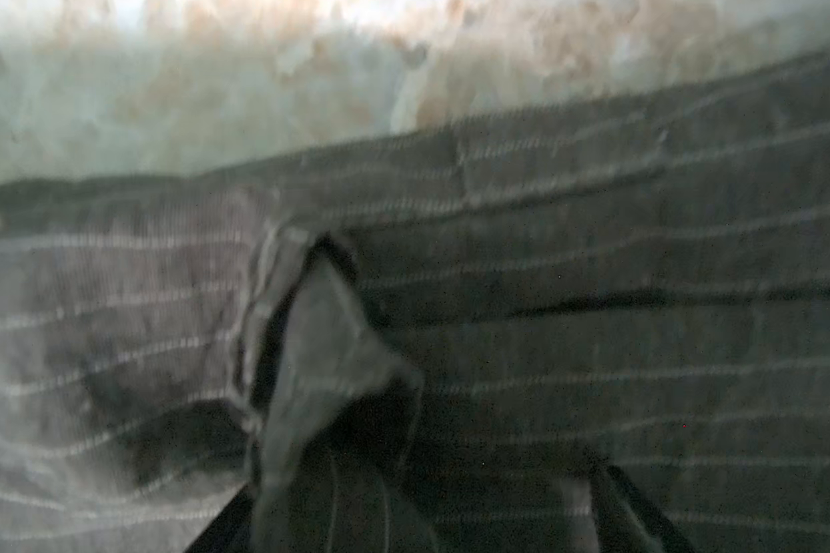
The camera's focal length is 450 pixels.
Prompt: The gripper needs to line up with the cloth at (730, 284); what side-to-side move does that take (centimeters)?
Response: It's 6 centimeters to the right.

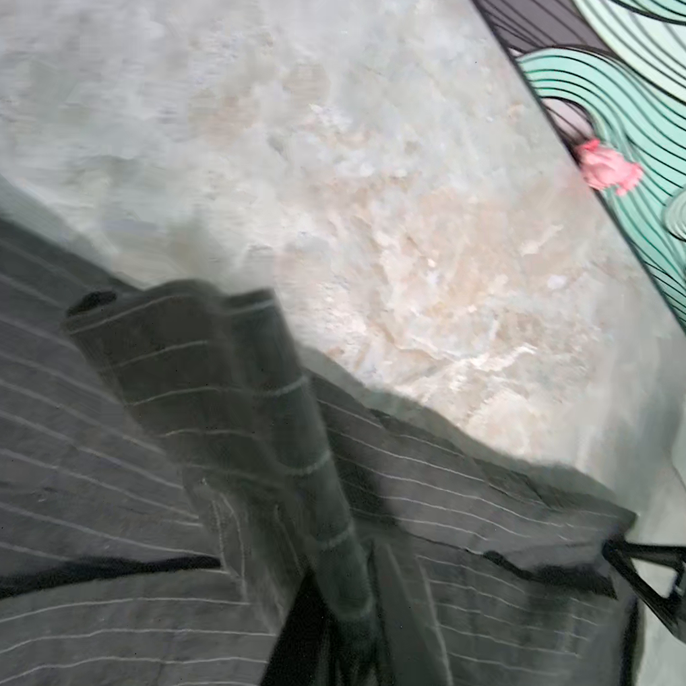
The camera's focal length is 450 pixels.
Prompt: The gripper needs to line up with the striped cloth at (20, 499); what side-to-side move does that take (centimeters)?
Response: It's 13 centimeters to the left.

